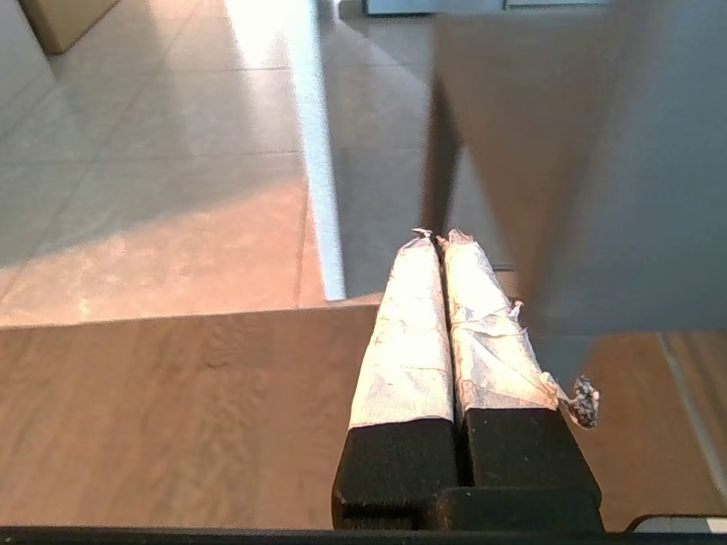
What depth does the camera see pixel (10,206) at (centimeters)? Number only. 129.5
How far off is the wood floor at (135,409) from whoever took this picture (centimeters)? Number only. 86.3
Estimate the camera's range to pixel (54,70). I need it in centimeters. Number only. 195.2
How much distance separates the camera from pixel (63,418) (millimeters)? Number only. 859
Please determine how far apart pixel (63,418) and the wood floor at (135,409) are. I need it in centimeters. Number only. 11.9
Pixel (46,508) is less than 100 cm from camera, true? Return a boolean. true
